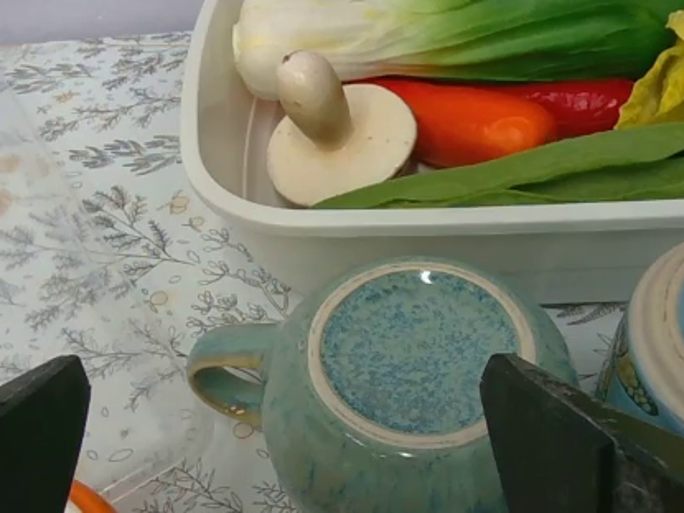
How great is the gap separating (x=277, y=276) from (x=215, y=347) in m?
0.080

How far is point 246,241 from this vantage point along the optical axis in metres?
0.305

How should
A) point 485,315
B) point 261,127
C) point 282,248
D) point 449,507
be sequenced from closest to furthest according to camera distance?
point 449,507, point 485,315, point 282,248, point 261,127

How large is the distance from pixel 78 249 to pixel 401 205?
183 mm

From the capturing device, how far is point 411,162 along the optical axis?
0.385 metres

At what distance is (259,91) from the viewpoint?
15.67 inches

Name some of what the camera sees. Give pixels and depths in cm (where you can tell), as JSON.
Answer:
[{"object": "vegetable tub", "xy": [216, 145]}, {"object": "teal mug", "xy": [406, 375], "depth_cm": 22.3}]

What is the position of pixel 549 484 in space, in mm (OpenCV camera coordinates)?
(33, 36, 115)

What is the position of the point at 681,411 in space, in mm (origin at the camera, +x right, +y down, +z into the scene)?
(83, 38, 180)

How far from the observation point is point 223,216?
28.5 centimetres

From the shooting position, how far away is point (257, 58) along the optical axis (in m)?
0.381

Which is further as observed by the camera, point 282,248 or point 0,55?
point 0,55

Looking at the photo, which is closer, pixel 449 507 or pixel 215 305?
pixel 449 507

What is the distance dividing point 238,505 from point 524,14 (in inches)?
10.52

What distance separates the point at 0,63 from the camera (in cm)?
51.6

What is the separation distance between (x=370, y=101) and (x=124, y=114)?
0.595 ft

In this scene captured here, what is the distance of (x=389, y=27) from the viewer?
1.243 ft

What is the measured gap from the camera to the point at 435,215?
0.270 m
